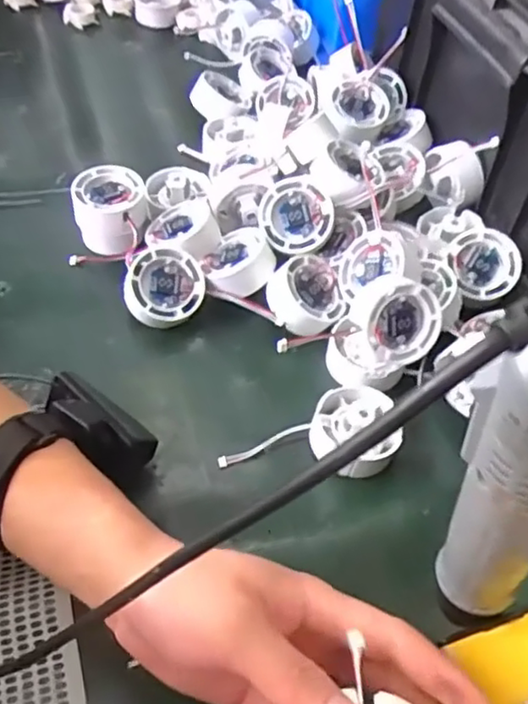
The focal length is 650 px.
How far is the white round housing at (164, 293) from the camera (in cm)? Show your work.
Opposite edges: (123, 287), (206, 287)
Actual span ≈ 6.0 cm
Apparent span = 206 - 123 = 83 px
Depth = focal length × actual span / apparent span = 650 × 6.0 / 83 = 47.0 cm
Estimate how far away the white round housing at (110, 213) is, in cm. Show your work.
Opposite edges: (109, 164), (109, 255)
Actual span ≈ 7.1 cm
Apparent span = 255 - 164 = 91 px
Depth = focal length × actual span / apparent span = 650 × 7.1 / 91 = 50.7 cm
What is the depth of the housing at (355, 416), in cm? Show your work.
Opposite edges: (308, 432), (403, 432)
Actual span ≈ 6.0 cm
Apparent span = 403 - 308 = 95 px
Depth = focal length × actual span / apparent span = 650 × 6.0 / 95 = 41.1 cm
